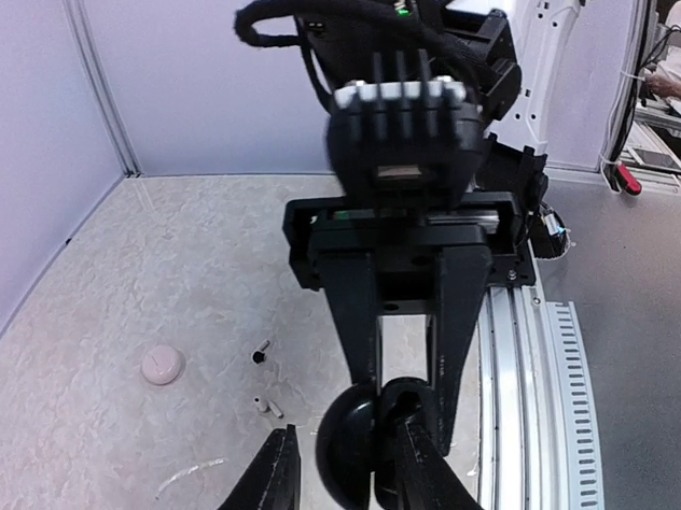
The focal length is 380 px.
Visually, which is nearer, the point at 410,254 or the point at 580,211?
the point at 410,254

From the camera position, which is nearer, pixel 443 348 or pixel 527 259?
pixel 443 348

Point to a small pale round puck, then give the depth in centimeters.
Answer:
[161, 365], 38.9 centimeters

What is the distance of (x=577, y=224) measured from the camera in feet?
1.667

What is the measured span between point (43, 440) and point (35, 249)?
0.389 metres

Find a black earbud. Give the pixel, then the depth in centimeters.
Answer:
[259, 352], 40.5 centimeters

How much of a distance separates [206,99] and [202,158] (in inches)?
5.69

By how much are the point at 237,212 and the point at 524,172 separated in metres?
0.431

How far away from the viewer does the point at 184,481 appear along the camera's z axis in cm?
30.6

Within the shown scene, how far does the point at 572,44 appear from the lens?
1.550 ft

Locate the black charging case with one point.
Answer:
(410, 410)

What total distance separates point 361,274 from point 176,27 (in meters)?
0.676

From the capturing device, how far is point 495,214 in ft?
0.487

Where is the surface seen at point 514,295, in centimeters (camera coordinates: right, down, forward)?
(21.4, 5.0, 43.4)

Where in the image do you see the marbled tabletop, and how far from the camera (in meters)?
(189, 266), 0.523 meters

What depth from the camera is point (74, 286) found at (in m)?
0.514

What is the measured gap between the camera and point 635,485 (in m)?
0.243

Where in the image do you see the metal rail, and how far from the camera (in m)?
[536,405], 0.330 m

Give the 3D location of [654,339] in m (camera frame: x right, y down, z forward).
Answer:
(0.389, 0.105, 0.351)

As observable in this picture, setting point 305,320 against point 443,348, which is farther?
point 305,320

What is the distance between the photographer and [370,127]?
7.5cm

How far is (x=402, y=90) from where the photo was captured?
7.4cm
